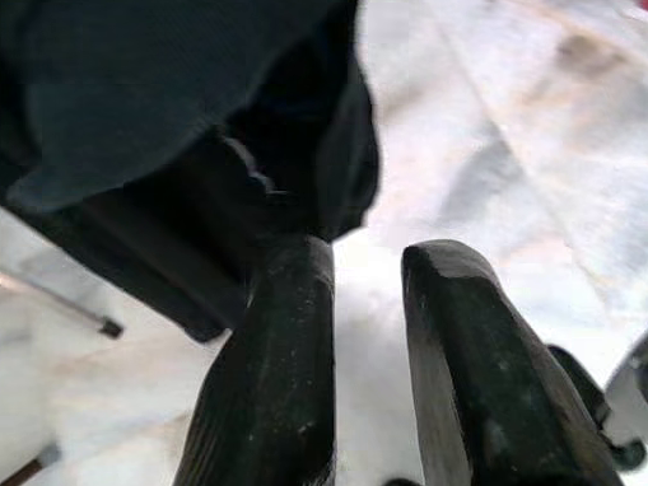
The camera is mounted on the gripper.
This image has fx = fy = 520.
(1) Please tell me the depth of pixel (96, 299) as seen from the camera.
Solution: It's 0.850 m away.
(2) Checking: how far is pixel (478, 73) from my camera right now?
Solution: That's 0.911 m.
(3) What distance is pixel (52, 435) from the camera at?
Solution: About 0.800 m.
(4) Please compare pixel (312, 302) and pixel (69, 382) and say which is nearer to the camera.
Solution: Pixel (312, 302) is the nearer one.
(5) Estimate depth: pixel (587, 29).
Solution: It's roughly 0.925 m from the lens.
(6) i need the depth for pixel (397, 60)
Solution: 0.923 m or so.
